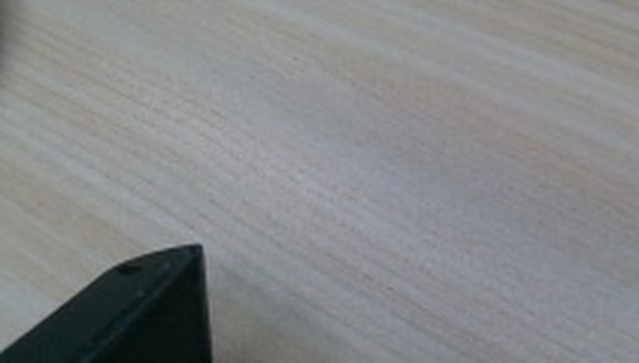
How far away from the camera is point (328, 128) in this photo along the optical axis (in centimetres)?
12.3

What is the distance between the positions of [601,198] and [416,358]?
0.042 metres

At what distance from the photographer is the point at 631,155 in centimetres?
11.1

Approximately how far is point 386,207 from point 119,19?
0.071 metres

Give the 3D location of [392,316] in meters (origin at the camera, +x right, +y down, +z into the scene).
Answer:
(0.012, 0.021, 0.102)

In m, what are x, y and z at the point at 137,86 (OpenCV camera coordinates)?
(-0.034, -0.018, 0.135)

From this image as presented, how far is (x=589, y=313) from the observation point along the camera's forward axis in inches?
3.82

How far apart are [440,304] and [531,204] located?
0.079 feet

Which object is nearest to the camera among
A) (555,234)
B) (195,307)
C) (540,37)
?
(195,307)

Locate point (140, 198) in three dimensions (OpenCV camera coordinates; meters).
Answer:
(-0.030, 0.003, 0.121)

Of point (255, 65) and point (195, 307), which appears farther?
point (255, 65)

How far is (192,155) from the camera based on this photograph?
4.89 inches

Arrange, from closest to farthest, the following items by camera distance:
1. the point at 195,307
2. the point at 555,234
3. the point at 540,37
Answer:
the point at 195,307, the point at 555,234, the point at 540,37

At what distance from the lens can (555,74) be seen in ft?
0.402

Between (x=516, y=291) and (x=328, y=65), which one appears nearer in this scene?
(x=516, y=291)

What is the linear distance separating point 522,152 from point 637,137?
21 millimetres

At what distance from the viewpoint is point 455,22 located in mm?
133

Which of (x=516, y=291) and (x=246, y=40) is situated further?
(x=246, y=40)

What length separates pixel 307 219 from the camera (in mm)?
114

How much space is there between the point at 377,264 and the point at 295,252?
0.54 inches

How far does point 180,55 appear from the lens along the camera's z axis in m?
0.138

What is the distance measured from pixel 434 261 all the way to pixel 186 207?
0.044m

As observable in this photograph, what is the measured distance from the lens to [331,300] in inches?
4.14
